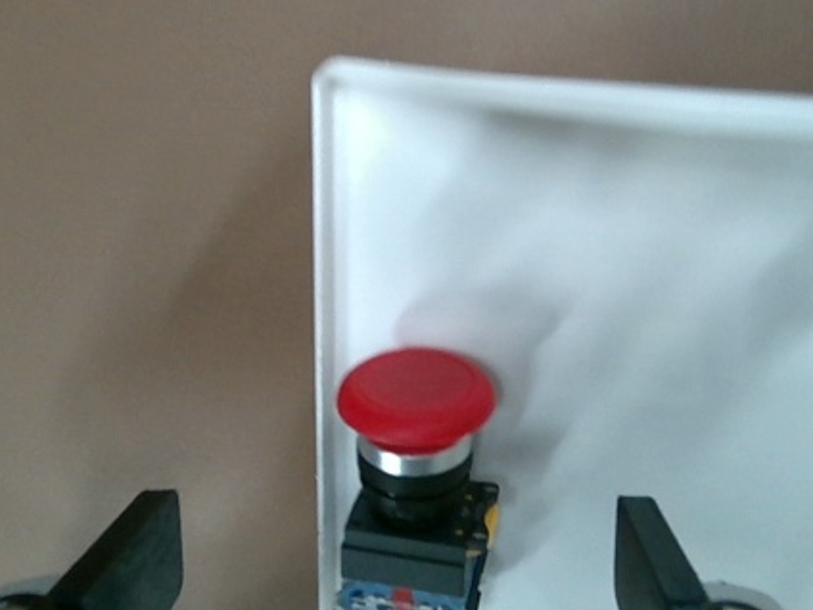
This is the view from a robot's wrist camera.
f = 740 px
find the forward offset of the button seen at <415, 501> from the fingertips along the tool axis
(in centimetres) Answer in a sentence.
In the pointing direction, the distance still to close between the jaws and the button seen at <415, 501> is 2.8 centimeters.
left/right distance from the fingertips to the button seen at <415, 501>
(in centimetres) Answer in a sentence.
The left/right displacement of the button seen at <415, 501> relative to the tool tip is 0.1 centimeters right.
